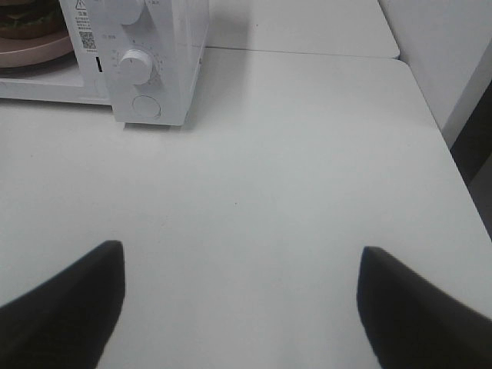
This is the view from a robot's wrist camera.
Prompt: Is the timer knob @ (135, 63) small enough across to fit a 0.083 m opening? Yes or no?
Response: yes

